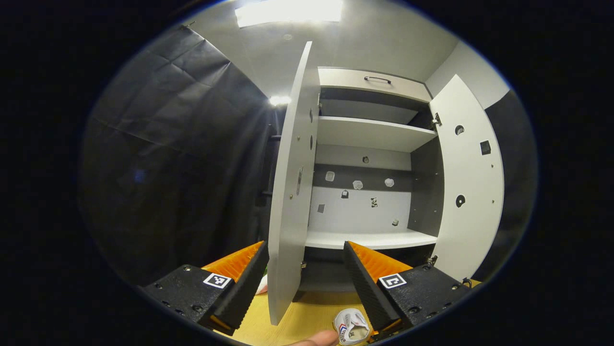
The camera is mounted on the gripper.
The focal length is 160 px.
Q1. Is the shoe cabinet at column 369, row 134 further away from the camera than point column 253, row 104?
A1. Nope.

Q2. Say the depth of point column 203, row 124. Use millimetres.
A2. 555 millimetres.

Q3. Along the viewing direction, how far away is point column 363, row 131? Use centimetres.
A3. 55.2 centimetres.

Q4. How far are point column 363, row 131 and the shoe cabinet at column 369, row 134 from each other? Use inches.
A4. 1.7 inches.

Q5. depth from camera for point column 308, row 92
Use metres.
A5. 0.254 metres.

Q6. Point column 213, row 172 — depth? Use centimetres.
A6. 67.4 centimetres.

